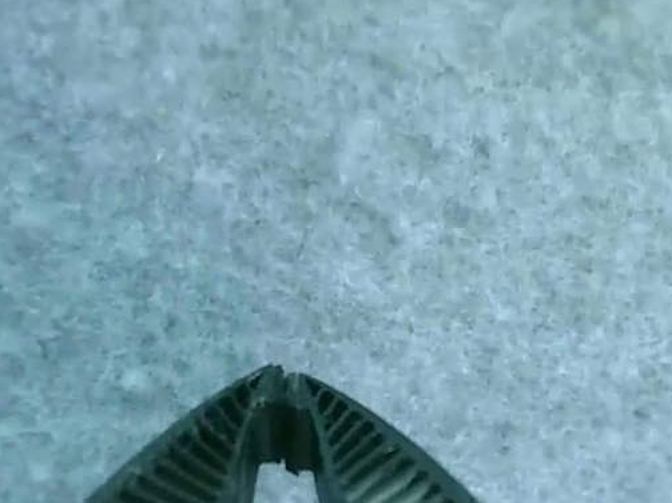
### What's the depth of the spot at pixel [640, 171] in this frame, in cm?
Depth: 16.9 cm.

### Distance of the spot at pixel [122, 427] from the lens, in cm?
I'd estimate 13.8 cm.

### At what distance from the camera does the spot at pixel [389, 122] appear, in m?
Approximately 0.161 m.

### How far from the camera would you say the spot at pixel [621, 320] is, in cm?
Around 16.0 cm.

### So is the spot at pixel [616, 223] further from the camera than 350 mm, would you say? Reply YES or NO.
NO.

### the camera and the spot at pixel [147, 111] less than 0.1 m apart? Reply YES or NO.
NO.

